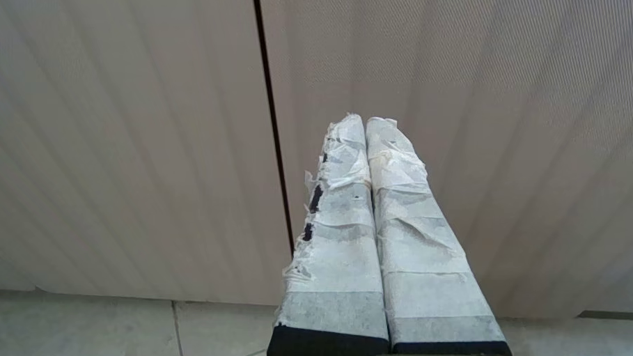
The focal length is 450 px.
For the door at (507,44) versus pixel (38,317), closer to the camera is the door at (507,44).
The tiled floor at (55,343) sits 73 cm from the camera.
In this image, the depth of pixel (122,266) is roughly 64 cm.
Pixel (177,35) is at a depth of 31 cm.
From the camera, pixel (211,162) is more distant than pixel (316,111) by 7 cm.
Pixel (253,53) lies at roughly 32 cm from the camera.
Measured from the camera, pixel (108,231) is 55 cm away.
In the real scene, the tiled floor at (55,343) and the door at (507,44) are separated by 78 cm, point to point.
